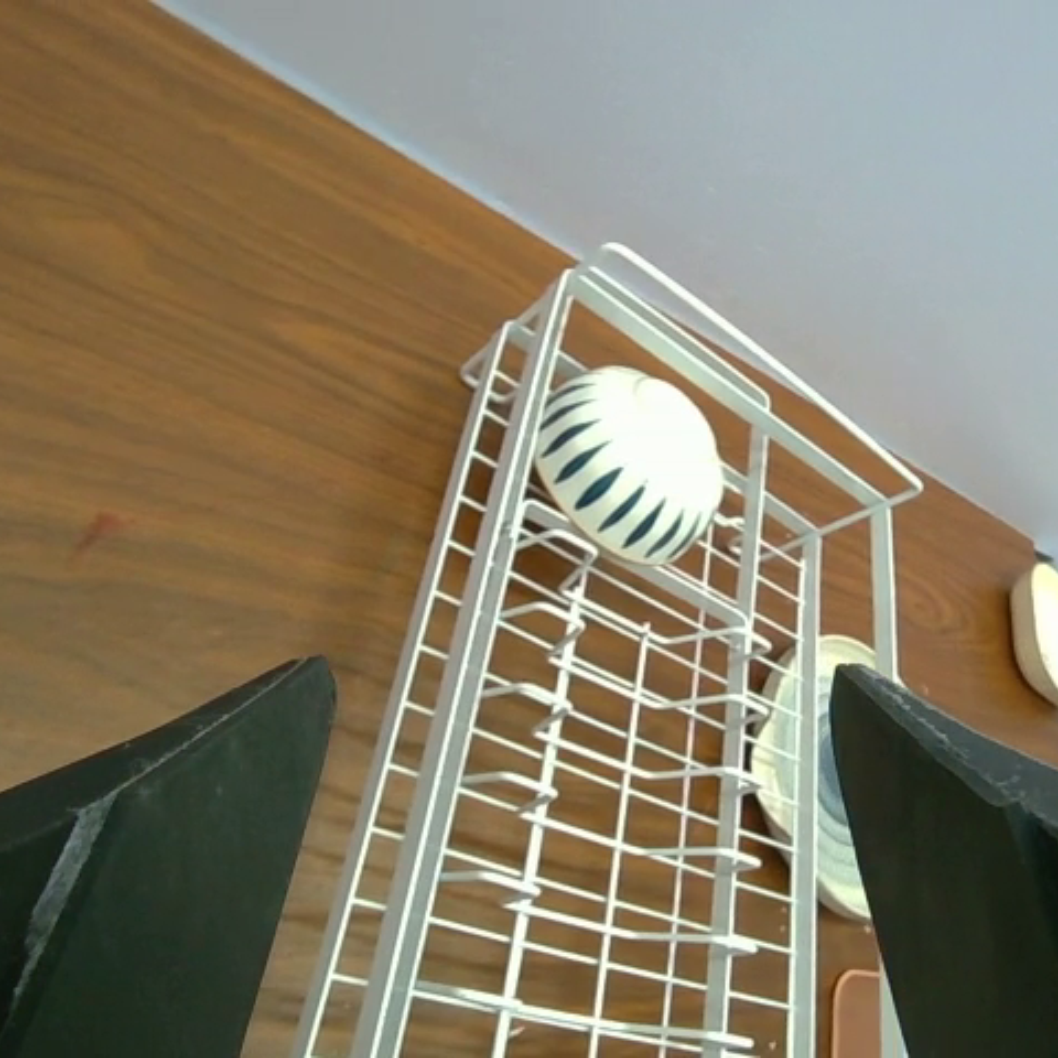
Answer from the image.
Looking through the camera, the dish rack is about 42.8 cm away.
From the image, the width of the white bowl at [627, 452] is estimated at 10.2 cm.
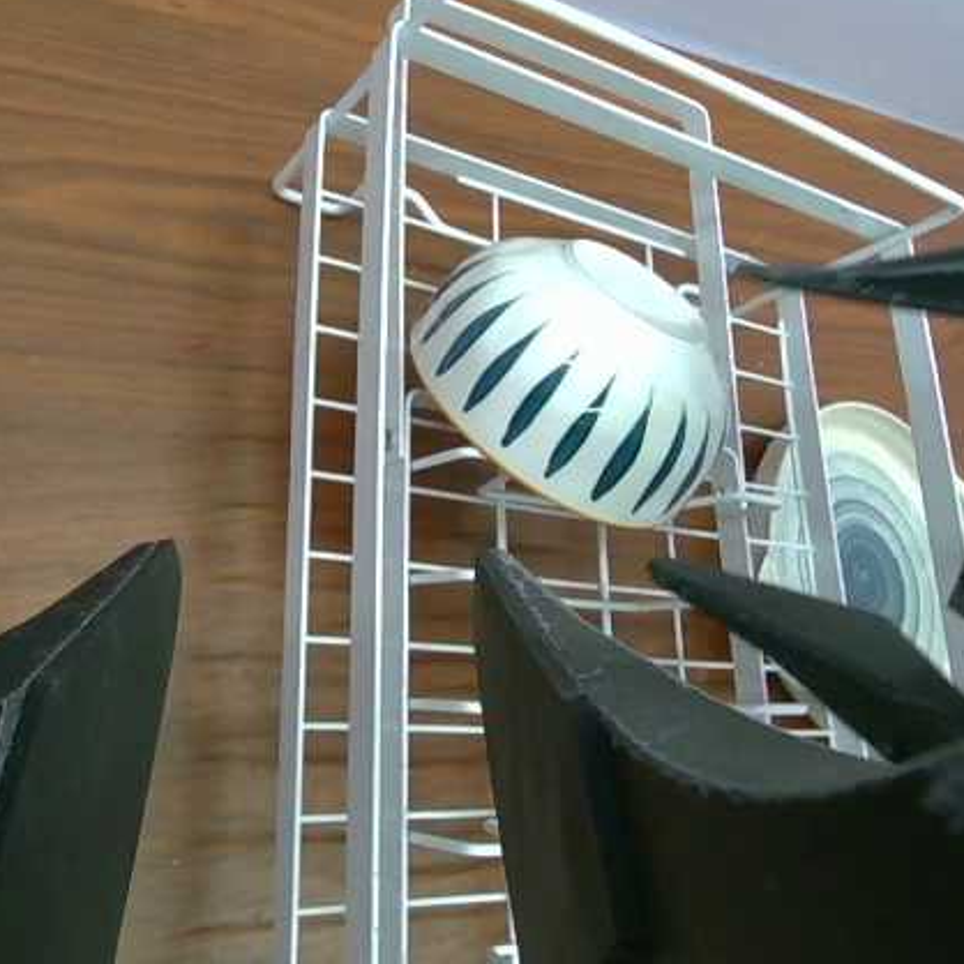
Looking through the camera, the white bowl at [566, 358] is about 25.7 cm away.
